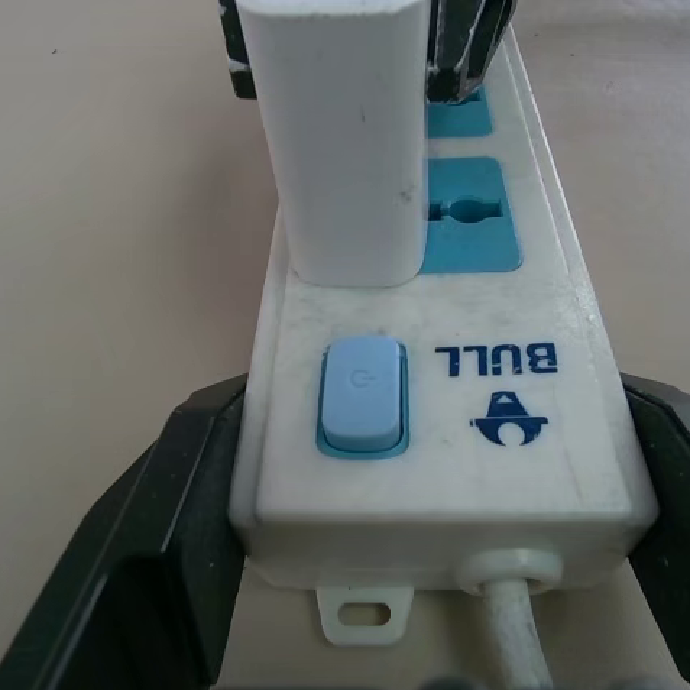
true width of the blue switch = 1.1 cm
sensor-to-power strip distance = 8.8 cm
